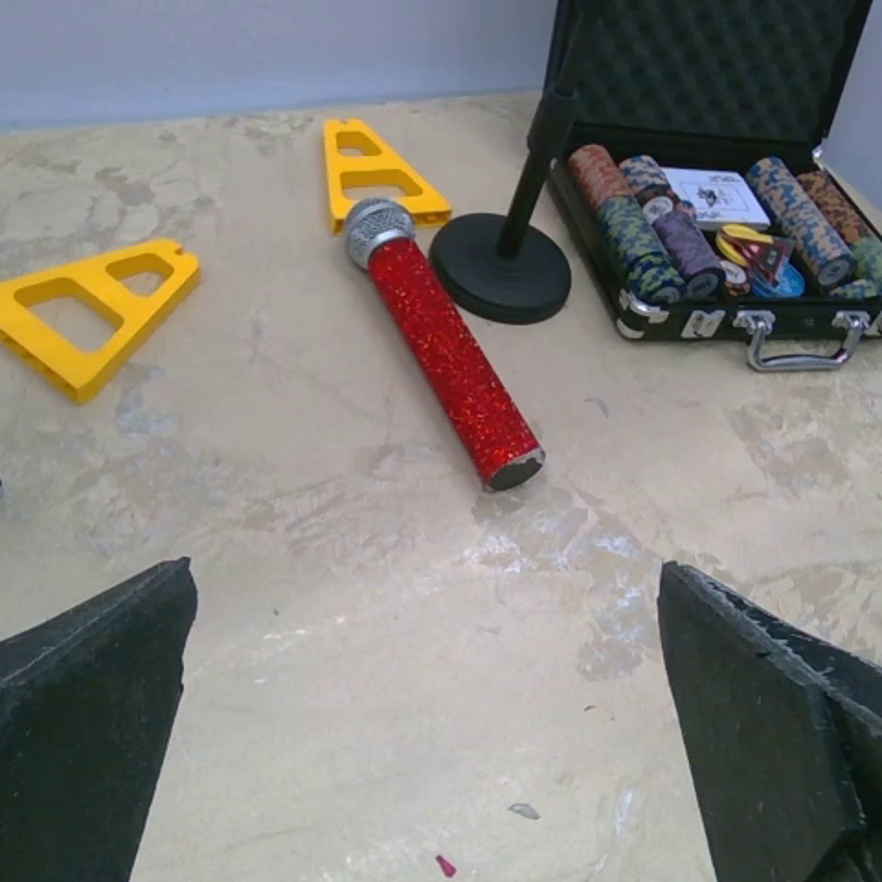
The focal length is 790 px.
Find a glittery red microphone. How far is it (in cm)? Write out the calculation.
Position in the image: (383, 247)
Opposite edges: (416, 355), (467, 327)
Size in the image = √((467 − 416)² + (355 − 327)²) = 58 px
Real size ≈ 3.8 cm
Distance from the camera = focal length × real size / size in the image = 790 × 3.8 / 58 = 51.8 cm
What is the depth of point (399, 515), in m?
0.450
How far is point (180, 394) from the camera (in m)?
0.463
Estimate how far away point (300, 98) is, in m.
0.692
